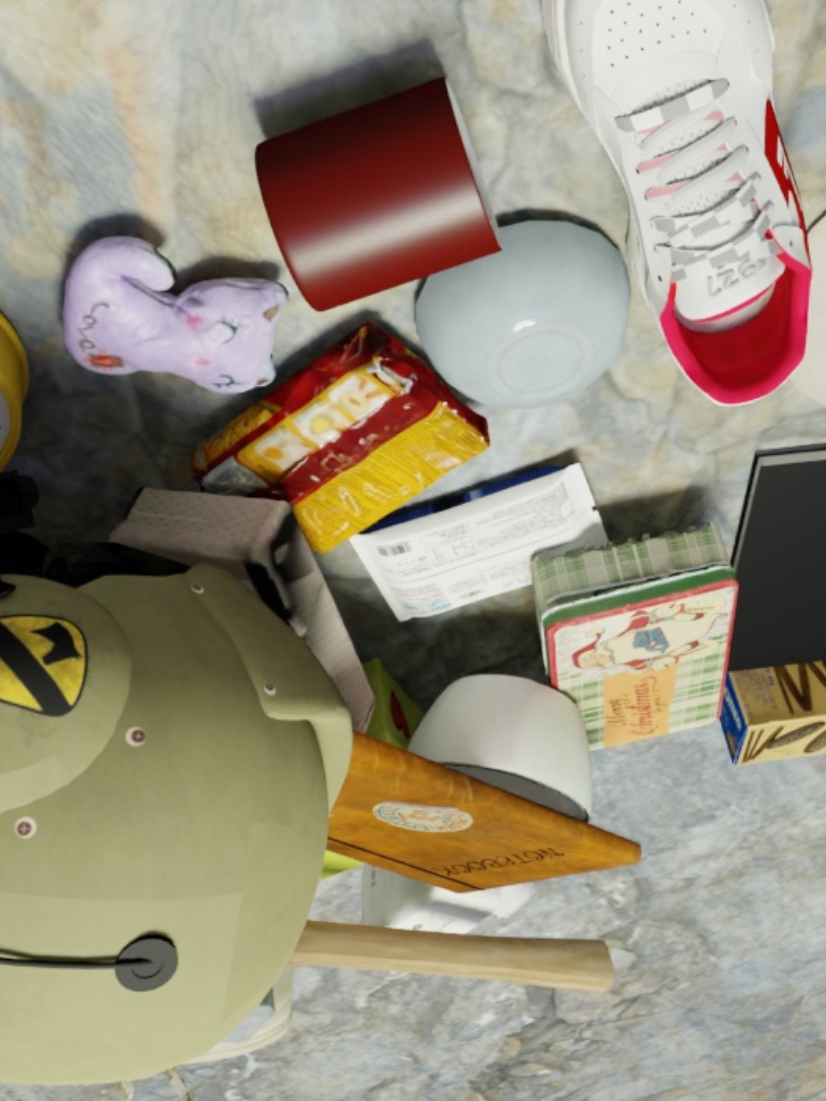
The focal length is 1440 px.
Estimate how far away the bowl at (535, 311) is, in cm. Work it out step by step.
Edges: (414, 311), (628, 311)
True span across the line of sight ≈ 10.2 cm
Span in pixels = 628 - 414 = 214 px
Distance = focal length * true span / span in pixels = 1440 * 10.2 / 214 = 68.6 cm
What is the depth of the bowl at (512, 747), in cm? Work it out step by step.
Edges: (419, 722), (593, 791)
True span across the line of sight ≈ 11.3 cm
Span in pixels = sqrt((593 - 419)^2 + (791 - 722)^2) = 187 px
Distance = focal length * true span / span in pixels = 1440 * 11.3 / 187 = 87.0 cm
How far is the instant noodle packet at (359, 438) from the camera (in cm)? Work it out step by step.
Edges: (203, 489), (406, 344)
True span across the line of sight ≈ 12.7 cm
Span in pixels = sqrt((406 - 203)^2 + (489 - 344)^2) = 249 px
Distance = focal length * true span / span in pixels = 1440 * 12.7 / 249 = 73.4 cm
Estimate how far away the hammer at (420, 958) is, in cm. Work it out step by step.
Edges: (228, 1035), (614, 982)
True span across the line of sight ≈ 25.3 cm
Span in pixels = sqrt((614 - 228)^2 + (1035 - 982)^2) = 390 px
Distance = focal length * true span / span in pixels = 1440 * 25.3 / 390 = 93.4 cm
